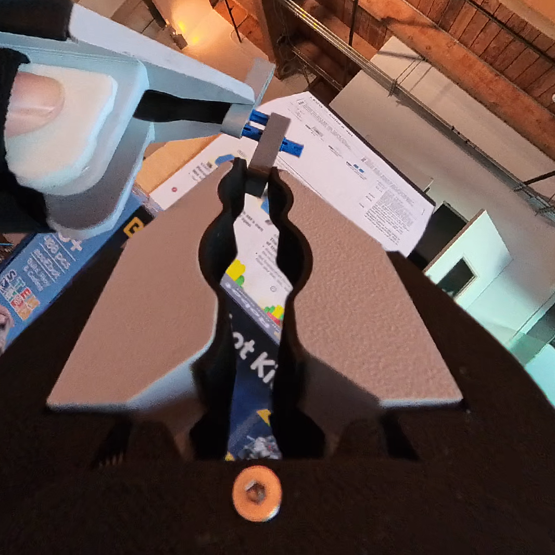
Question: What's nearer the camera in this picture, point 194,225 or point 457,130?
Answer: Point 194,225

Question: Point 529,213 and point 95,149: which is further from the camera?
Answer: Point 529,213

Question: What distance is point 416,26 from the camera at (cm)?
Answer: 380.0 cm

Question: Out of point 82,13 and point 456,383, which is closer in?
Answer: Point 456,383

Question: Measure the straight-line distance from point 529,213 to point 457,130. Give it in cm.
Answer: 114.0 cm

